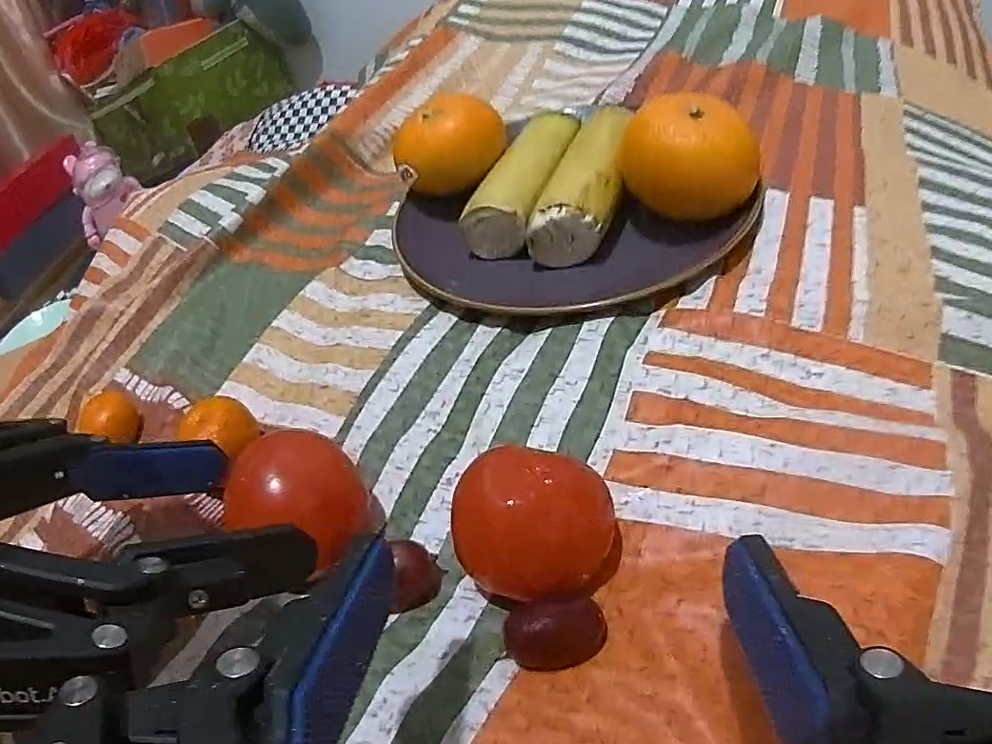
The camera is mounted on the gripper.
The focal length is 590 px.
<question>The dark purple plate at (x=648, y=252) is fixed in place; which horizontal direction should the pink toy be shifted to reach it?</question>
<answer>right</answer>
<question>I need the red tomato at (x=532, y=519) at the pink toy. Do I move it left or right in the picture?</question>
<answer>left</answer>
<question>Is the red tomato at (x=532, y=519) more than 0.7 inches wide from edge to edge?</question>
<answer>yep</answer>
<question>Which is true of the dark purple plate at (x=648, y=252) compared with the red tomato at (x=532, y=519): it is farther from the camera, or it is closer to the camera?</question>
<answer>farther</answer>
<question>With respect to the camera, is the pink toy moved farther or closer when it's brought to the red tomato at (x=532, y=519)?</question>
<answer>closer</answer>
<question>can you tell me if the pink toy is down or up from the red tomato at (x=532, y=519) in the picture?</question>
<answer>up</answer>
<question>Determine whether the red tomato at (x=532, y=519) is down or up from the dark purple plate at (x=648, y=252) in the image.</question>
<answer>down</answer>
